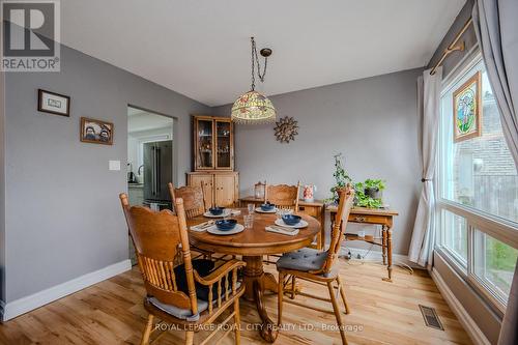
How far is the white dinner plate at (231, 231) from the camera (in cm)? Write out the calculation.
Edges: (206, 231), (244, 228)
Real size ≈ 27.5 cm
Size in pixels = √((244 − 206)² + (231 − 228)²) = 38 px
Focal length ≈ 210 px
Distance from the camera = focal length × real size ÷ size in pixels = 210 × 27.5 ÷ 38 = 152.0 cm
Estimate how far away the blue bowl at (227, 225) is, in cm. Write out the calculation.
Edges: (215, 224), (237, 223)
Real size ≈ 15.5 cm
Size in pixels = √((237 − 215)² + (224 − 223)²) = 22 px
Distance from the camera = focal length × real size ÷ size in pixels = 210 × 15.5 ÷ 22 = 148.0 cm
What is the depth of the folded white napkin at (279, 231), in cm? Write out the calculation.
Edges: (264, 228), (298, 233)
Real size ≈ 25.0 cm
Size in pixels = √((298 − 264)² + (233 − 228)²) = 34 px
Distance from the camera = focal length × real size ÷ size in pixels = 210 × 25.0 ÷ 34 = 154.4 cm
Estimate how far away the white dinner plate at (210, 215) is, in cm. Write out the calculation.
Edges: (202, 214), (232, 212)
Real size ≈ 29.0 cm
Size in pixels = √((232 − 202)² + (214 − 212)²) = 30 px
Distance from the camera = focal length × real size ÷ size in pixels = 210 × 29.0 ÷ 30 = 203.0 cm
